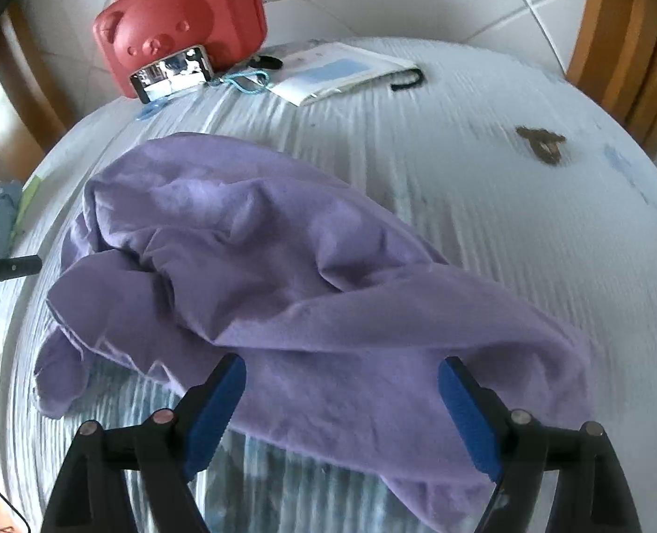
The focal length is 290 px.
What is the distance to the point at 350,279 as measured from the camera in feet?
0.516

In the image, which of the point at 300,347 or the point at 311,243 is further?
the point at 311,243

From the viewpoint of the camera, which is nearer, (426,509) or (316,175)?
(426,509)

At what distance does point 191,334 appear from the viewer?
0.517ft

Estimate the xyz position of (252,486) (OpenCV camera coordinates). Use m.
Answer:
(-0.044, 0.122, 0.120)

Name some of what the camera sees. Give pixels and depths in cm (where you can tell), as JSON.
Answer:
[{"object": "teal cord", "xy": [246, 82]}, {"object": "red bear-faced case", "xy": [181, 26]}, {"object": "white booklet", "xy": [335, 75], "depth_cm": 31.0}, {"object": "phone", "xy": [171, 75], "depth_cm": 35.3}]

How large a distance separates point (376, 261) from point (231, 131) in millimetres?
231

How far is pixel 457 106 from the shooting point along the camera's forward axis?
271mm

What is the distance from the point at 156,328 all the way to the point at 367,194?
176mm

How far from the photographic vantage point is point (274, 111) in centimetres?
28.9

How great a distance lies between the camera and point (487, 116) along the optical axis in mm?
259

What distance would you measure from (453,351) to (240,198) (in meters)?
0.158

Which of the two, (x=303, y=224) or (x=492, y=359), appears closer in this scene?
(x=492, y=359)

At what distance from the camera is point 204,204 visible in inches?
7.13

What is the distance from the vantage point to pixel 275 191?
0.589 ft

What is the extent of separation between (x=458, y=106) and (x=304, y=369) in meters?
0.316

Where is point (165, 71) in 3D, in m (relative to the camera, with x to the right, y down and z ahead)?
(-0.279, -0.334, 0.344)

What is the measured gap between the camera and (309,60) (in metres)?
0.360
